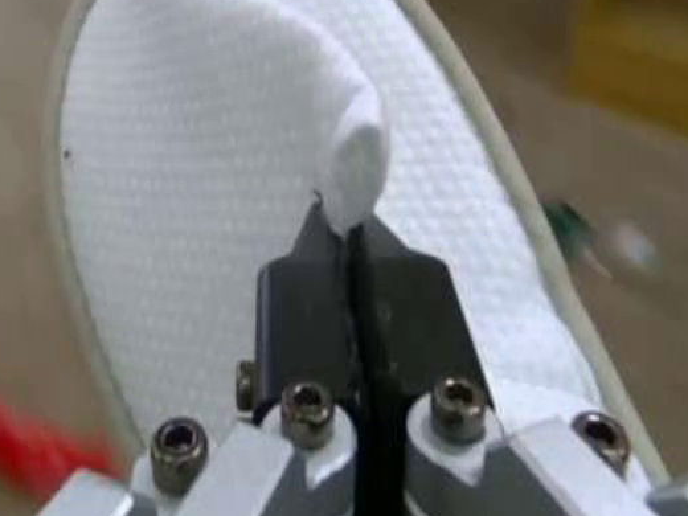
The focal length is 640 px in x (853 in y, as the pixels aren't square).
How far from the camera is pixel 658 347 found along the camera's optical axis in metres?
0.713

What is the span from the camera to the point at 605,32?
1031mm

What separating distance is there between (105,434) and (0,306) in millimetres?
211

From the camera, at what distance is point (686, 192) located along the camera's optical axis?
0.912 metres

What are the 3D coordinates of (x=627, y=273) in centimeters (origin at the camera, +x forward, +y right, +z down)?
(79.1, 33.1, 1.3)

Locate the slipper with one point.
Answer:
(242, 127)

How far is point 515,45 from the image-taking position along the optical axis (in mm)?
1217

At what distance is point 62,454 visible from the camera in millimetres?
539

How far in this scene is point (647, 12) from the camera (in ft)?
3.592

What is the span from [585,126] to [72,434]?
811 mm

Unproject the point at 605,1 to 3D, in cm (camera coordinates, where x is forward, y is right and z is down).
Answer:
(109.3, 42.5, -31.7)

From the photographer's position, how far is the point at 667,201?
895 mm

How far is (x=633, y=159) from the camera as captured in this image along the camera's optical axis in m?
0.963
